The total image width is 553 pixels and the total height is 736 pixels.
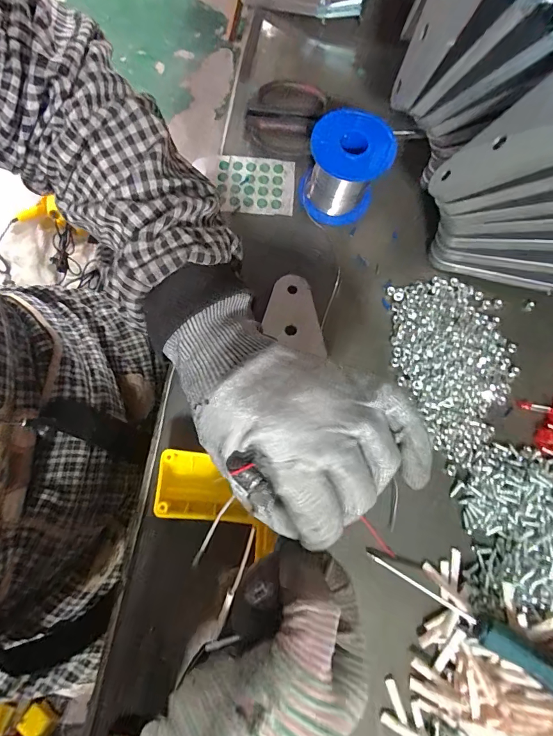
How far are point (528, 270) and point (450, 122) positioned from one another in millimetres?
130

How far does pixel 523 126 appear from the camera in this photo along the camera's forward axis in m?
0.225

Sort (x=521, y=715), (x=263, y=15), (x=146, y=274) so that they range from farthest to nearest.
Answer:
(x=263, y=15)
(x=521, y=715)
(x=146, y=274)

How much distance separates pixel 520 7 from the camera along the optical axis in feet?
0.652

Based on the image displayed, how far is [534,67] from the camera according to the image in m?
0.231

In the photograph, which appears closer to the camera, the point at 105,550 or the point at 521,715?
the point at 521,715

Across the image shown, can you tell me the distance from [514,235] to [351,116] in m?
0.153

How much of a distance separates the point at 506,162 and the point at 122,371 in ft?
1.274

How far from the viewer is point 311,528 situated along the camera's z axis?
173mm

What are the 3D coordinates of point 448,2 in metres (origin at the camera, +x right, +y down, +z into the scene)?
(0.100, -0.216, 0.216)

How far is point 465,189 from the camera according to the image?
0.260 metres

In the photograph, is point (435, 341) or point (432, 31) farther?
point (435, 341)

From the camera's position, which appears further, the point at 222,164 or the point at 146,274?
the point at 222,164

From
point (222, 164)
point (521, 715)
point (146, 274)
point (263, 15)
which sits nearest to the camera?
point (146, 274)

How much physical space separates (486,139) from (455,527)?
0.882ft

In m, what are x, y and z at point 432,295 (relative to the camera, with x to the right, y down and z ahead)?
(0.129, -0.064, 0.330)

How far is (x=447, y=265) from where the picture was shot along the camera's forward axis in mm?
334

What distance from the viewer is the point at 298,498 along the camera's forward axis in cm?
17.0

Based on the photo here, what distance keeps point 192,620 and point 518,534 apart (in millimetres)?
237

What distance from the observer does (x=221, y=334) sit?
20.4cm

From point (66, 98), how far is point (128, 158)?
47 millimetres

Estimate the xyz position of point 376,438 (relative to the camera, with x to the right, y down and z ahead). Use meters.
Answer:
(0.044, 0.031, 0.185)

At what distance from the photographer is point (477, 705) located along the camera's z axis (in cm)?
26.8
